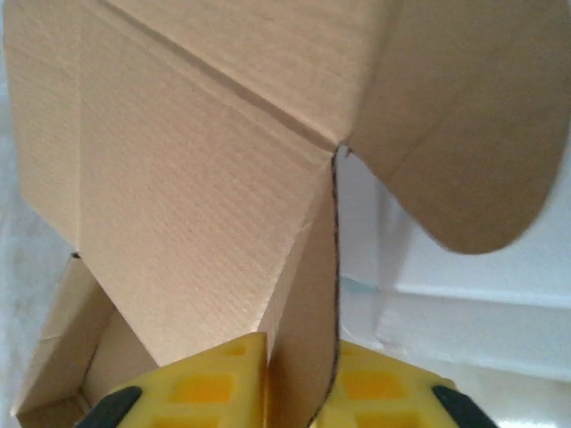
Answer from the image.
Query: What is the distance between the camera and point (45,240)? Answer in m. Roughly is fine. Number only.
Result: 0.35
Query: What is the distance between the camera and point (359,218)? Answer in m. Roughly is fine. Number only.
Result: 0.18
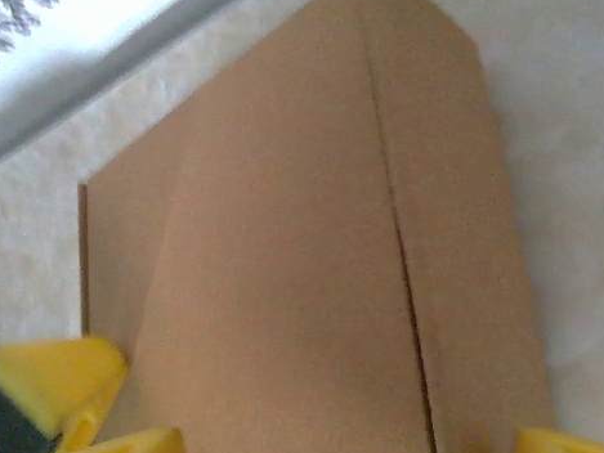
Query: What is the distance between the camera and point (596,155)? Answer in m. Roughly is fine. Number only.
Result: 0.13
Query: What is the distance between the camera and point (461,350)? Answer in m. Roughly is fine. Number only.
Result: 0.10
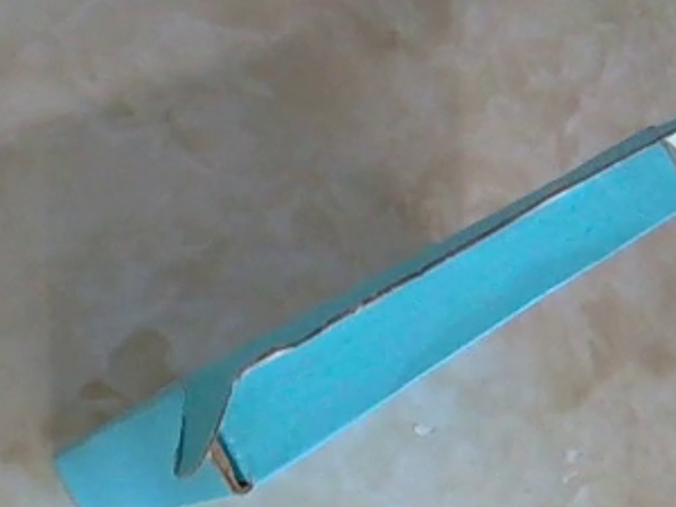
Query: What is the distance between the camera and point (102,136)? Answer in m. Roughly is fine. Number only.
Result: 0.35
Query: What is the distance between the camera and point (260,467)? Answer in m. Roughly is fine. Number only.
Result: 0.20
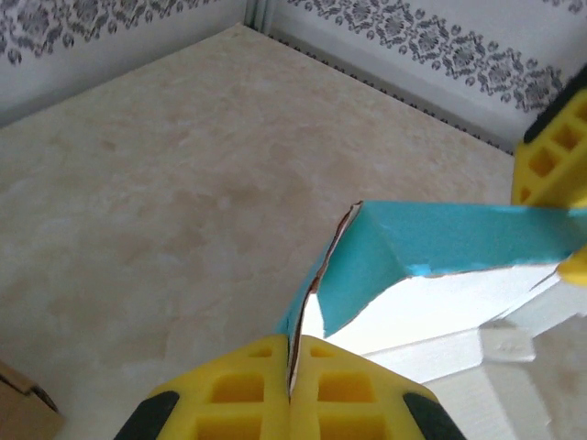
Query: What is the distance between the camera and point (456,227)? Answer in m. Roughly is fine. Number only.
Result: 0.11
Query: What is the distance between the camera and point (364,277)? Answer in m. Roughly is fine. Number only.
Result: 0.10
